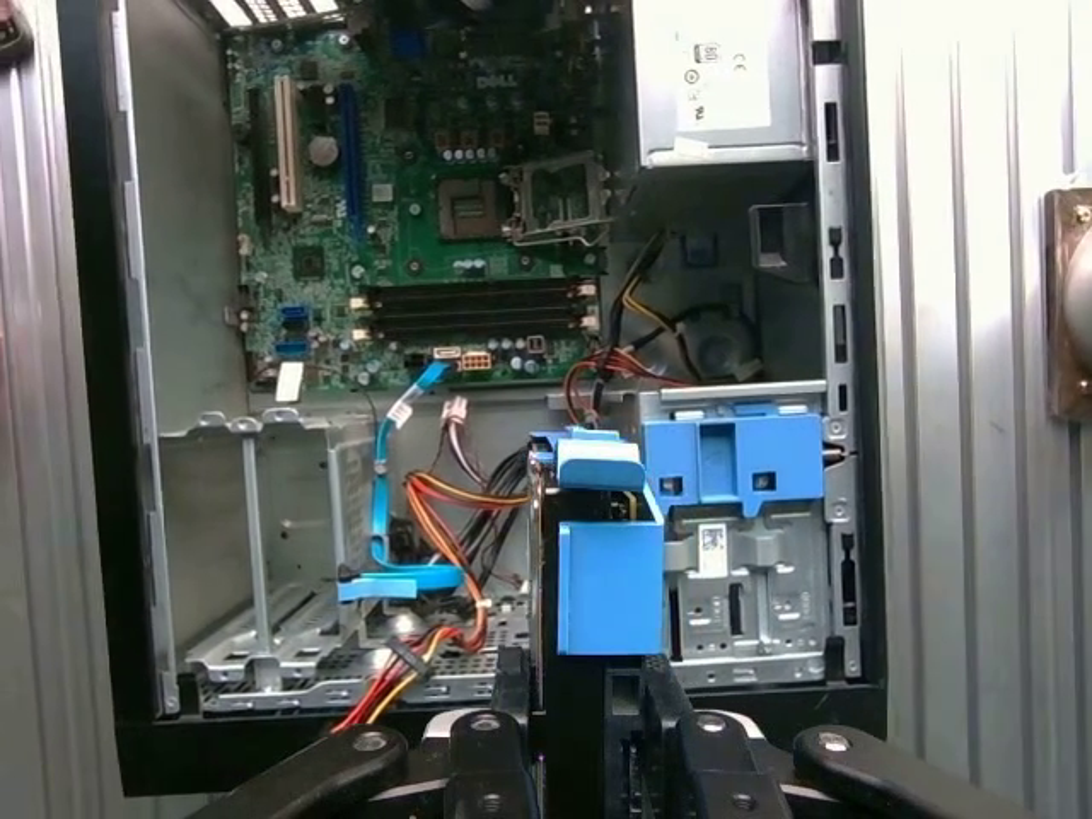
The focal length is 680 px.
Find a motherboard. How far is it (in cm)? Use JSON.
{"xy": [422, 195], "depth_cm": 45.2}
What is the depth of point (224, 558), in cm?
41.2
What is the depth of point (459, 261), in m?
0.453
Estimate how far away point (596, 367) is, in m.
0.420
